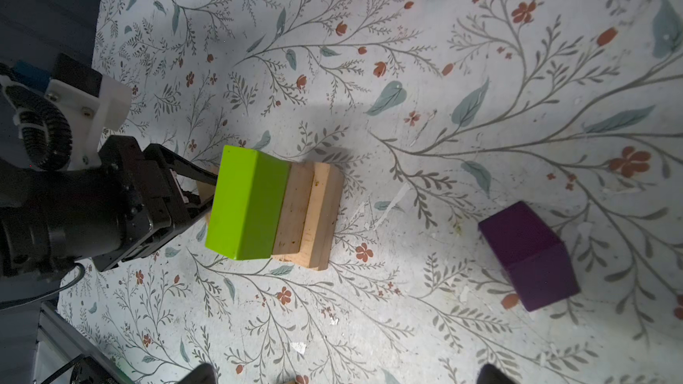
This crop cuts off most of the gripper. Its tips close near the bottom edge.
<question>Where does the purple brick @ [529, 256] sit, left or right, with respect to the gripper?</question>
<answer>right</answer>
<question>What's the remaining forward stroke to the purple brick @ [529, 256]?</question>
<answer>2.1 in</answer>
